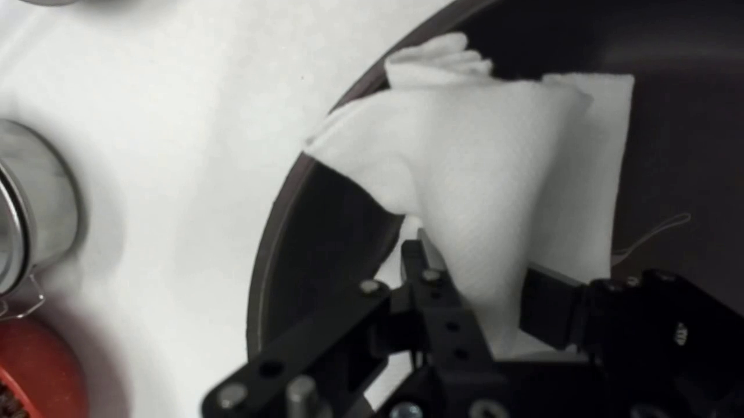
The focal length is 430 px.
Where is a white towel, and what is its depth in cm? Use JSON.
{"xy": [481, 154], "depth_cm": 12.6}
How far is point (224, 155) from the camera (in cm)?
22.3
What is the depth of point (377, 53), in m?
0.191
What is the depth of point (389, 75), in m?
0.144
